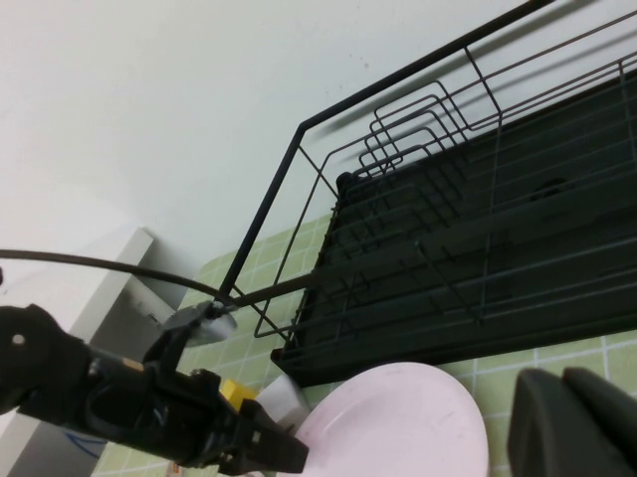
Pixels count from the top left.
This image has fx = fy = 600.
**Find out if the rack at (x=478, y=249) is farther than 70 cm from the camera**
No.

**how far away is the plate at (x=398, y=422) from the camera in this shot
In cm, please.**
It's about 47.3 cm away.

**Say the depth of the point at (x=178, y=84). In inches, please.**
The depth is 30.0 in.

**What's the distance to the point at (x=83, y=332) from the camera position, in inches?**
Somewhere near 35.1 in.

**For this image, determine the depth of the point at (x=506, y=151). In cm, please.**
It's 59.5 cm away.

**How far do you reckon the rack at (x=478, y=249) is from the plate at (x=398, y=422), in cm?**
I'd say 16.4 cm.

